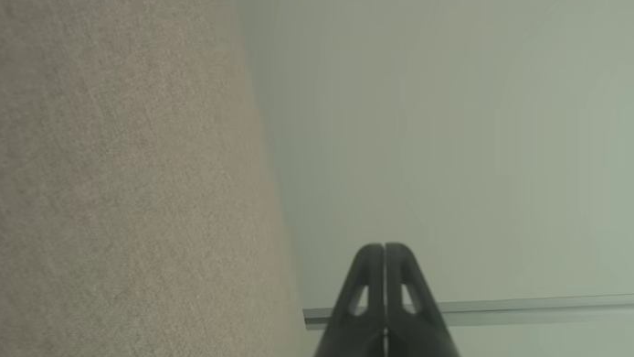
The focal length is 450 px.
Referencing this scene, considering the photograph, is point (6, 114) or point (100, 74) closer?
point (6, 114)

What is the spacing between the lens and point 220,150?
0.350m

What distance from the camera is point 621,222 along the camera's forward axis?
2.145ft

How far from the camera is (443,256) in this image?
0.756 m

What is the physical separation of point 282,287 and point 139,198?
24.3 centimetres

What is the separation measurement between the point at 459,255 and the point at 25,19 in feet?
2.261

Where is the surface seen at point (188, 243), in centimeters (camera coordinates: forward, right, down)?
(28.6, -7.7, 4.1)

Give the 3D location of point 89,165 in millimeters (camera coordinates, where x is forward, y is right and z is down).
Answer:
(215, -99, -5)

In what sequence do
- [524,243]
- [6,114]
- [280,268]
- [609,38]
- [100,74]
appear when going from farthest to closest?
1. [524,243]
2. [609,38]
3. [280,268]
4. [100,74]
5. [6,114]

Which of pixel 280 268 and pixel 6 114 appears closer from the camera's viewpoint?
pixel 6 114

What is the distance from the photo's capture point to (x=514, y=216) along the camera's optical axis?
0.696 meters

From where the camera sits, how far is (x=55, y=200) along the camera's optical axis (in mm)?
194

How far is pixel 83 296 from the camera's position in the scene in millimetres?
202

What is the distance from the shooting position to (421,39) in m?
0.643

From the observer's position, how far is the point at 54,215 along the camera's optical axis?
0.193 meters

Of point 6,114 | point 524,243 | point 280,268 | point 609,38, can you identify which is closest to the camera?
point 6,114

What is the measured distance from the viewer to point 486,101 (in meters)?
0.645

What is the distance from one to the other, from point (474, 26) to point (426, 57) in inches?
3.10

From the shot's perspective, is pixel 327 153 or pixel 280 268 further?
pixel 327 153

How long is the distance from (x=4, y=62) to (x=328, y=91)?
54.7cm

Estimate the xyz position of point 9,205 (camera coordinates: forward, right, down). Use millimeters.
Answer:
(175, -109, 10)

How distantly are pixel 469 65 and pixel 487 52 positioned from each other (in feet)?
0.100

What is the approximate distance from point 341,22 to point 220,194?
0.409 metres
